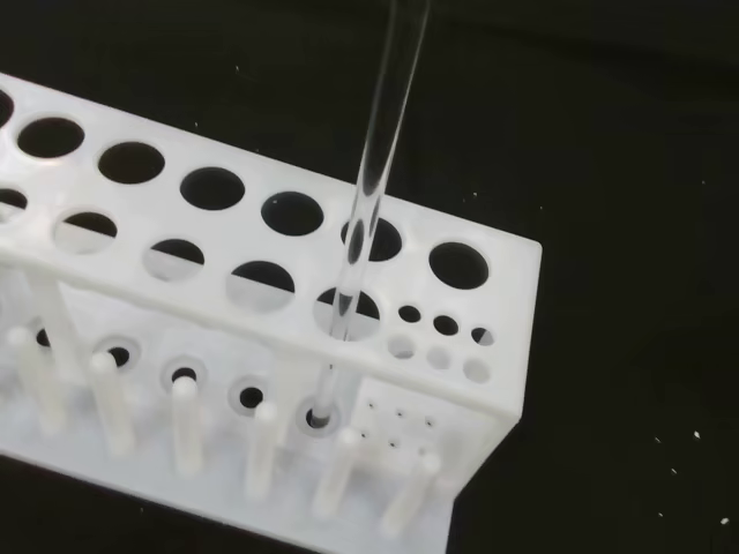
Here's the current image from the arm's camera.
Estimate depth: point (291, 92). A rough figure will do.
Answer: Maybe 40 cm.
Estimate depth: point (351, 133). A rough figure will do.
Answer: Maybe 39 cm.
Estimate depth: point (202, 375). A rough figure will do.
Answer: Maybe 29 cm.
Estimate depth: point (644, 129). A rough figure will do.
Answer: Maybe 44 cm.
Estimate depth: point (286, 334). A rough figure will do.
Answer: Maybe 21 cm.
